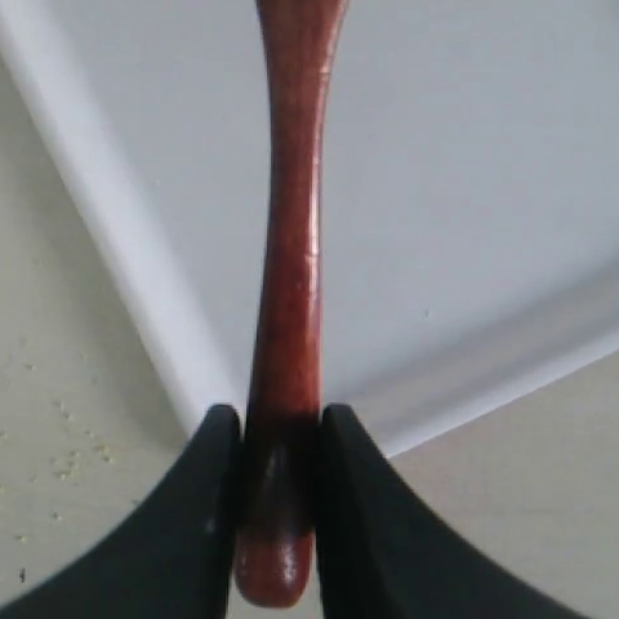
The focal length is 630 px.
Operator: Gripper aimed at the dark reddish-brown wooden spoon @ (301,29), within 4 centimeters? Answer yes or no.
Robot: No.
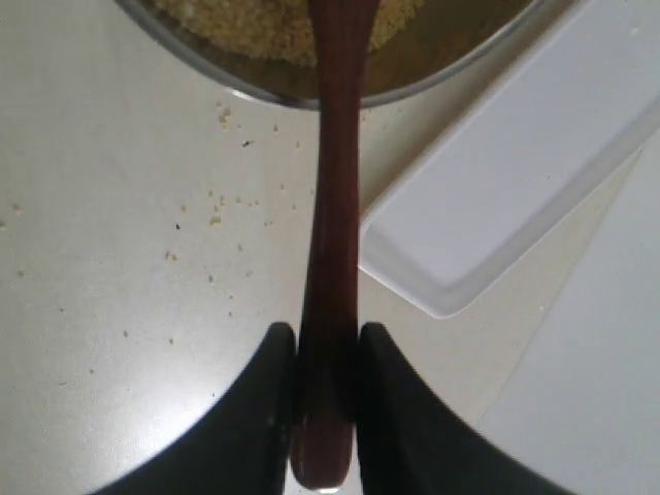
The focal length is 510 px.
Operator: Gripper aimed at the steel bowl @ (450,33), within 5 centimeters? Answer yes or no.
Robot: No.
